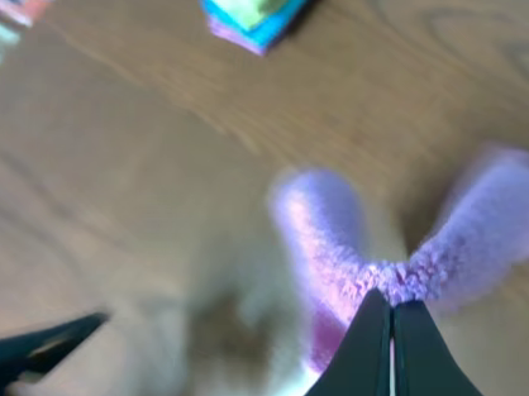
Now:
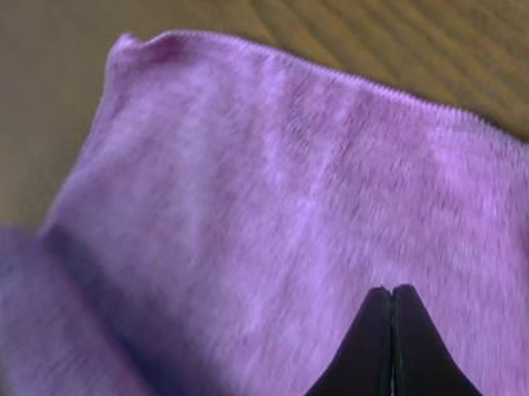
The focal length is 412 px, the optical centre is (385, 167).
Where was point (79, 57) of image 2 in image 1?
[208, 194]
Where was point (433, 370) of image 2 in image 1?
on the gripper
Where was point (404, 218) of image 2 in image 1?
[377, 239]
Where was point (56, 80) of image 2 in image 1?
[198, 207]
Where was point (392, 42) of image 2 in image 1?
[359, 165]
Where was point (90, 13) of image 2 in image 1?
[208, 170]
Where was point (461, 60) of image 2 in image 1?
[389, 169]
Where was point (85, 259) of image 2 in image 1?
[238, 288]
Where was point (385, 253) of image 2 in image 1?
[372, 255]
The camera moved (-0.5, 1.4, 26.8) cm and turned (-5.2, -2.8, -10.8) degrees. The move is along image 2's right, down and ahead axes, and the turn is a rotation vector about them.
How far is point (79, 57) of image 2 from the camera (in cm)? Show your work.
Same point in image 1: (208, 194)
Lens distortion: small
Corrected for the turn = (208, 194) rotated by (5.2, 2.8, 10.8) degrees = (233, 125)
Parallax in x = 233 - 79 = 154 px
Pixels from centre = 233 - 385 = -152 px
Depth = (focal length * move right - pixels from centre * move ahead) / parallax = (412 * (-0.5) - (-152) * 26.8) / 154 = (-206 - (-4073.6)) / 154 = 3867.6 / 154 = 25.1 cm
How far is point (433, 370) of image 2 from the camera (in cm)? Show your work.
Same point in image 1: it moves with the camera, so can't triangulate
Estimated depth ≈ 5.9 cm
